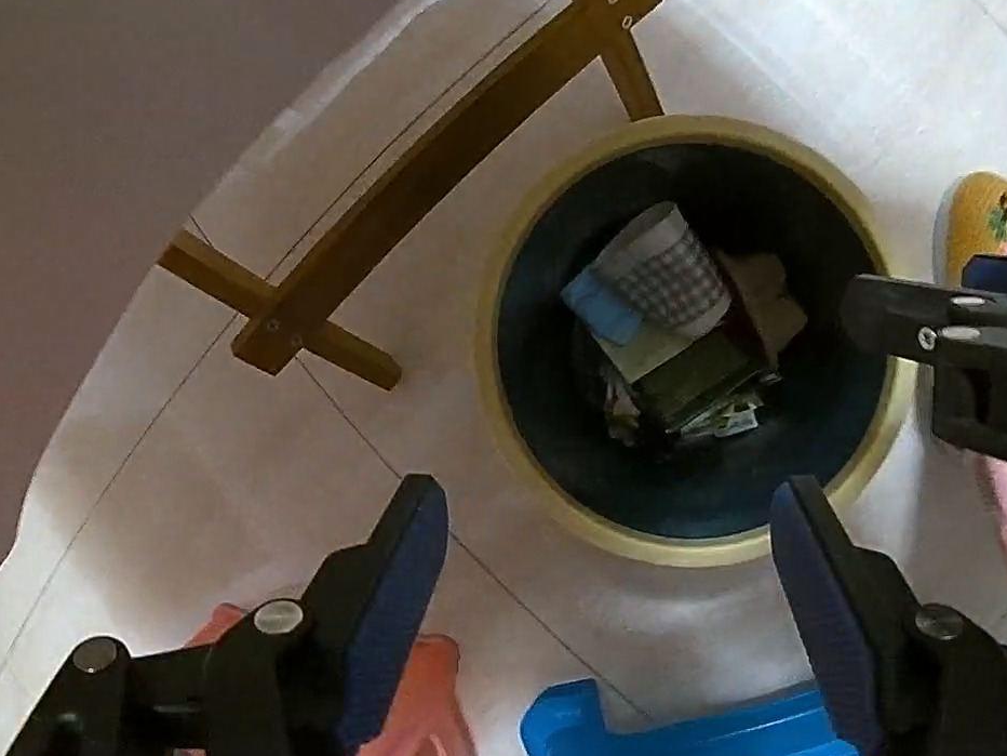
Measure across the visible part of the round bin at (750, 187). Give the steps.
True span ≈ 22.9 cm
Edge pixels: (506, 455), (873, 228)
Span in pixels = √((873 - 506)² + (455 - 228)²) = 432 px
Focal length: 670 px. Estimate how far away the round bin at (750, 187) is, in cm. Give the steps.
Distance from the camera = focal length · true span / span in pixels = 670 · 22.9 / 432 = 35.5 cm
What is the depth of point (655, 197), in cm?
42.8
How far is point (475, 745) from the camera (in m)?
0.566
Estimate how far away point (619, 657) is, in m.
0.568
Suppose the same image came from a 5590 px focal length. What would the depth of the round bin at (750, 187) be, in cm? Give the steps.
Distance from the camera = focal length · true span / span in pixels = 5590 · 22.9 / 432 = 296.3 cm
